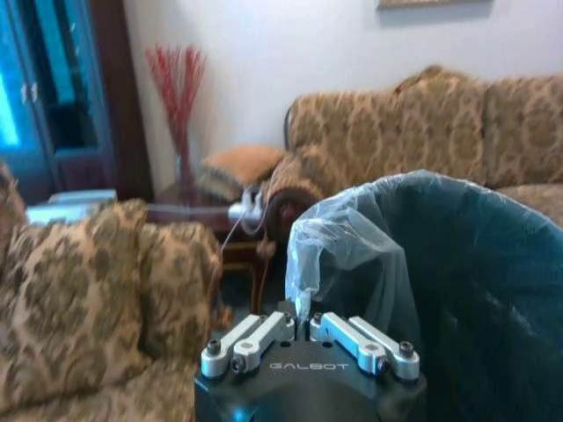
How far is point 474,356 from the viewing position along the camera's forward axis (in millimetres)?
249

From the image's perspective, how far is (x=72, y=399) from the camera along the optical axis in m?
0.73

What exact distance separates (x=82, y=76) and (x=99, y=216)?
1318 millimetres

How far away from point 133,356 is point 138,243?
251 mm

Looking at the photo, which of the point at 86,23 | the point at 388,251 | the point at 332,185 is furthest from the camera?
the point at 86,23

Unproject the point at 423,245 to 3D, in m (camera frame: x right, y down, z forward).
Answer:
(0.119, 0.022, 0.246)

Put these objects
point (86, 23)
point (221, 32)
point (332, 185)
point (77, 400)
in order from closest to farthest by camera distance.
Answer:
point (77, 400) → point (332, 185) → point (86, 23) → point (221, 32)

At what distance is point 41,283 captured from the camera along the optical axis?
0.79 meters

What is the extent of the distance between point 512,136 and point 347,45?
1142mm

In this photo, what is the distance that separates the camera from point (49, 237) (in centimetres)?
85.2

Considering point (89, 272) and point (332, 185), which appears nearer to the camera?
point (89, 272)

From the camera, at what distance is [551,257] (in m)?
0.20

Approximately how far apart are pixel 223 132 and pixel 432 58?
5.135 feet

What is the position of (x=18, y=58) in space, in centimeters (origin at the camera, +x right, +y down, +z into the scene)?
(-162.2, -69.6, 171.4)

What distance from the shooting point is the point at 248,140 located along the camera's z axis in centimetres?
216.6

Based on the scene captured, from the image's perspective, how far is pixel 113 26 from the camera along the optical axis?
186.1 centimetres

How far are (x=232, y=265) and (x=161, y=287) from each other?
63.7cm

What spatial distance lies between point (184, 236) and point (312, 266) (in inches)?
32.85

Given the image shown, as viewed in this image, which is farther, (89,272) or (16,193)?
(16,193)

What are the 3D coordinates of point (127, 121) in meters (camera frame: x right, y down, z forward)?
(-1.110, -0.477, 1.986)

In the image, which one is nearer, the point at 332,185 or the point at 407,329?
the point at 407,329

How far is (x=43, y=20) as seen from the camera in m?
1.70

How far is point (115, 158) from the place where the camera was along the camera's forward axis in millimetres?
1854
